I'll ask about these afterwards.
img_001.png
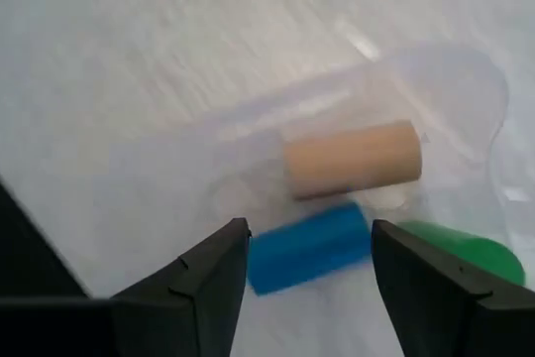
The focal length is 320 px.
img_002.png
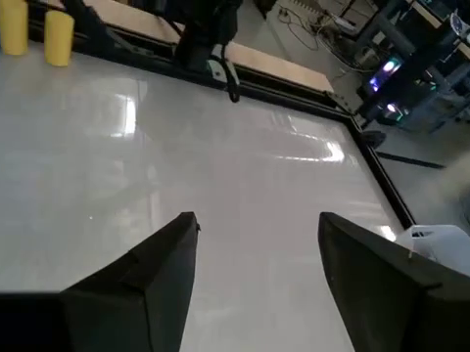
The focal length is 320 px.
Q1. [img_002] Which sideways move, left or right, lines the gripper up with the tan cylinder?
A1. Left

